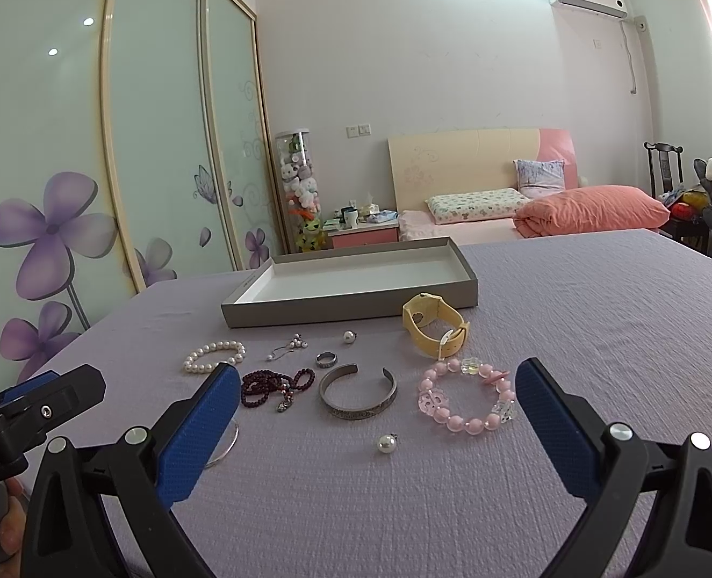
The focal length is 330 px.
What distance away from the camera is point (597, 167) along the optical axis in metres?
2.142

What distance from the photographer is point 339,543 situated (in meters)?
0.149

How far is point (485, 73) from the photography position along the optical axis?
199.0 cm

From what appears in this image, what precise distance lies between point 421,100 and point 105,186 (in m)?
2.140

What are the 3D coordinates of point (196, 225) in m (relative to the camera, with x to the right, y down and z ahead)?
(-0.746, -0.285, 1.403)

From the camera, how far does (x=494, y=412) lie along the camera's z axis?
0.220 m

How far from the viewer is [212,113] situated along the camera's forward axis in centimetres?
144.7

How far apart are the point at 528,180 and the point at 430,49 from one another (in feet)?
4.077

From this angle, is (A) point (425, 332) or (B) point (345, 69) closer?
(A) point (425, 332)

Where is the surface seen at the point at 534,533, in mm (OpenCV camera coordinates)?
(94, 138, 126)

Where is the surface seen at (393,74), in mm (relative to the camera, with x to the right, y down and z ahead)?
(257, -1576, 2071)

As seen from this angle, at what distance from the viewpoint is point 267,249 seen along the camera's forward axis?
220.7 centimetres

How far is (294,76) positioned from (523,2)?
2.031 m

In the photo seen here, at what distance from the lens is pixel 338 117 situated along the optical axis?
2226mm

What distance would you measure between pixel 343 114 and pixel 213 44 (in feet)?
3.659

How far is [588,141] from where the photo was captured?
6.803 ft

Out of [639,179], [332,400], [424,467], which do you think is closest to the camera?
[424,467]

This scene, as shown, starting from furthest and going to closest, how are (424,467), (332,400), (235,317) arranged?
(235,317), (332,400), (424,467)

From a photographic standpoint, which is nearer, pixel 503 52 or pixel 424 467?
pixel 424 467

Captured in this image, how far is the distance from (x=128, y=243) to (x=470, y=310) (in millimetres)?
1021

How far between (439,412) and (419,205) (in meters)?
2.264

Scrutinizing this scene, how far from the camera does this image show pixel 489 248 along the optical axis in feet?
1.870
